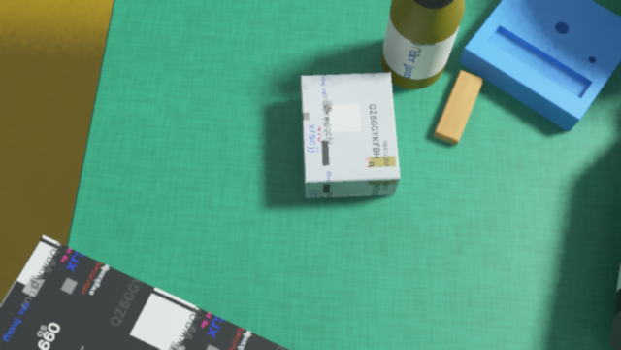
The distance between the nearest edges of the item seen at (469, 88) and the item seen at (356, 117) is 1.1 in.
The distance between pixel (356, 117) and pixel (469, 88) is 3.4 in.
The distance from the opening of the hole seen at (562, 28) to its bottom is 0.3 in.
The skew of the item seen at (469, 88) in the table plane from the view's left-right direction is 66 degrees.
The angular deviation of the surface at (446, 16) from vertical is 25 degrees.
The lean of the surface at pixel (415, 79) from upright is 1 degree.
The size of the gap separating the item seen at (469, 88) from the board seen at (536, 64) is 0.2 in.
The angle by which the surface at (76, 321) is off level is 0 degrees.
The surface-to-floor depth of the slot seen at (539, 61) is 0.2 in.
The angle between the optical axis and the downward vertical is 20 degrees.
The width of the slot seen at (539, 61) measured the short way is 0.6 in.
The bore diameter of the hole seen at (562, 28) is 0.4 in.
